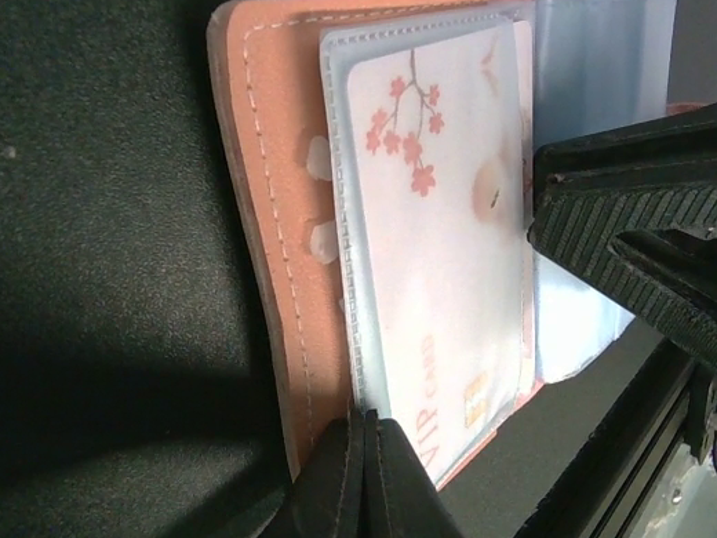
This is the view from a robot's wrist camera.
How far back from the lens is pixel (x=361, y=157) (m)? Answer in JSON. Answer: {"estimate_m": 0.079}
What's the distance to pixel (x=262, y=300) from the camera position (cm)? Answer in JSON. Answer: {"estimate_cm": 8.0}
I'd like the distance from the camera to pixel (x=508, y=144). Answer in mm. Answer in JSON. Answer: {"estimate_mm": 106}
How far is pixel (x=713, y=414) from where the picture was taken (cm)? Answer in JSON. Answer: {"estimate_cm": 31.7}
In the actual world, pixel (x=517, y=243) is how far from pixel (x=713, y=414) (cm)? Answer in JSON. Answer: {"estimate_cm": 28.0}
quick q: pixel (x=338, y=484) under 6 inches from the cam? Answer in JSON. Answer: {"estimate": true}
